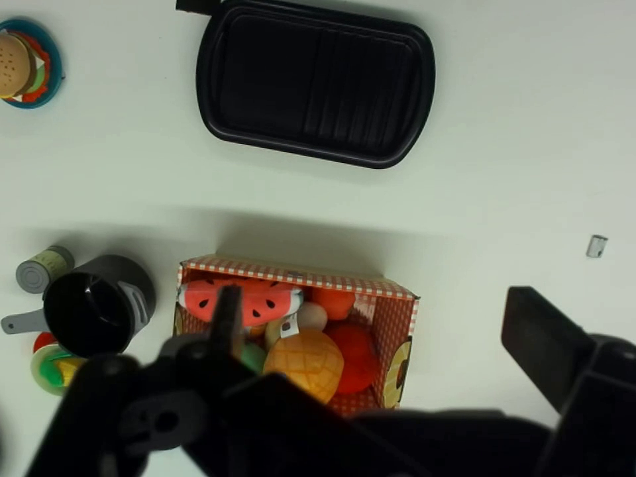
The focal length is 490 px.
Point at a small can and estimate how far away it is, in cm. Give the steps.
Pixel: (50, 264)
Edges: (20, 287), (66, 250)
Apparent size = √((66 − 20)² + (287 − 250)²) = 59 px
True size ≈ 6.9 cm
Depth = focal length × true size ÷ apparent size = 490 × 6.9 ÷ 59 = 57.3 cm
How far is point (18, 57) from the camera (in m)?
0.522
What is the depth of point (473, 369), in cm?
63.5
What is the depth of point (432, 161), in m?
0.564
